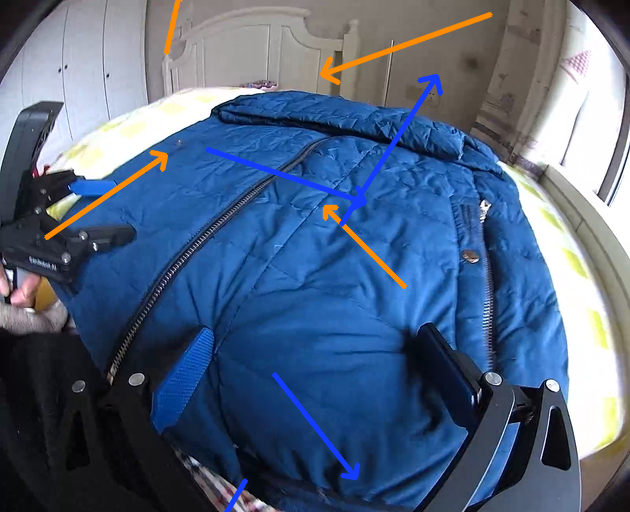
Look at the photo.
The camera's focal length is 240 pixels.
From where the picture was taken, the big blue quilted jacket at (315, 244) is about 15.2 cm away.
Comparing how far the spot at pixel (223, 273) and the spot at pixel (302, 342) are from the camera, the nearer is the spot at pixel (302, 342).
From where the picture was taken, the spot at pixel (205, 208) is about 17.8 cm away.
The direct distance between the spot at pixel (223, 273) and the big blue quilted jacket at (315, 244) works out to 6.0 cm.
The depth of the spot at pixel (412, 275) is 13.6 cm.
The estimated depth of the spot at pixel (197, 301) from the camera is 12.4 cm.
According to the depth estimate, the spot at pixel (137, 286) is 12.6 cm from the camera.
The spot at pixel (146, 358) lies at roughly 9.9 cm from the camera.
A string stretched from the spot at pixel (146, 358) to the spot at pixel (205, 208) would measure 12.3 cm.
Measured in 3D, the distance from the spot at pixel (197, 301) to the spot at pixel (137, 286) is 5.1 cm.
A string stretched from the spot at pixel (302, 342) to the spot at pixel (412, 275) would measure 7.4 cm.
